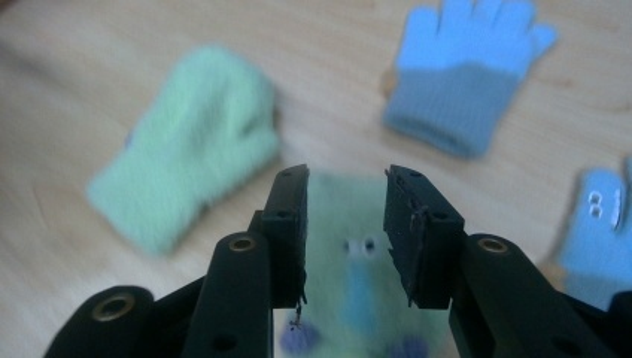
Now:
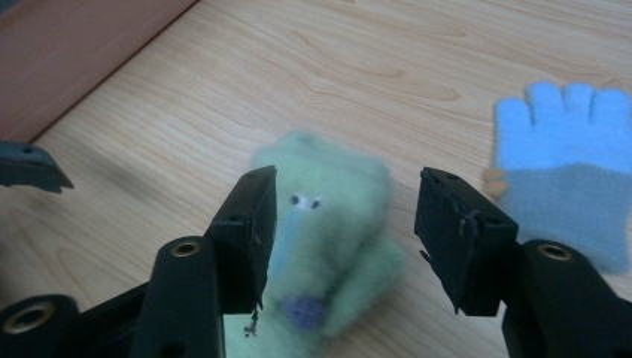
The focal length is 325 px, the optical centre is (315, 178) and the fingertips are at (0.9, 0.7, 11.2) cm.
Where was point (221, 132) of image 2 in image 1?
[140, 36]
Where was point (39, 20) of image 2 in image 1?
out of view
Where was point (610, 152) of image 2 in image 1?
[501, 55]
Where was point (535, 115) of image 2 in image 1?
[442, 23]
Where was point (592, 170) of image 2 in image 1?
[480, 69]
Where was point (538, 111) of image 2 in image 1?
[446, 19]
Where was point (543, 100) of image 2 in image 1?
[453, 9]
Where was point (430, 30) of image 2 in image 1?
out of view
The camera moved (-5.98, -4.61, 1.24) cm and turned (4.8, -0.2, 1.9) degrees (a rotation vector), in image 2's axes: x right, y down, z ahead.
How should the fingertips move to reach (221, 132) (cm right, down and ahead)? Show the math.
Match in image 1: (140, 36)
Lens distortion: small
Without the rotation = (140, 36) rotated by (-4.8, 0.2, -1.9) degrees = (143, 73)
Shift in x = 143 - 221 = -78 px
Pixels from centre = 143 - 315 = -172 px
Depth = (focal length * move right - pixels from centre * move ahead) / shift = (325 * (-5.98) - (-172) * 1.24) / (-78) = (-1943.5 - (-213.28)) / (-78) = -1730.22 / (-78) = 22.2 cm
Right of the camera = (x - centre x) * depth / focal length = (221 - 315) * 22.2 / 325 = -6.4 cm
Down from the camera = (y - centre y) * depth / focal length = (132 - 178) * 22.2 / 325 = -3.1 cm
Offset = (right, down, depth) - fingertips = (-6.4, -3.1, 22.2) - (0.9, 0.7, 11.2) = (-7.3, -3.8, 11.0) cm
Between the fingers? no
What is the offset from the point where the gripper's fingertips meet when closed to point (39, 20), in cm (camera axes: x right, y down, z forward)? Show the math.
Match in image 1: out of view, so can't triangulate
Estimated depth: about 19.7 cm
Right of the camera: about -16.9 cm
Down from the camera: about -9.7 cm
Offset = (right, down, depth) - fingertips = (-16.9, -9.7, 19.7) - (0.9, 0.7, 11.2) = (-17.8, -10.4, 8.5) cm
Between the fingers? no
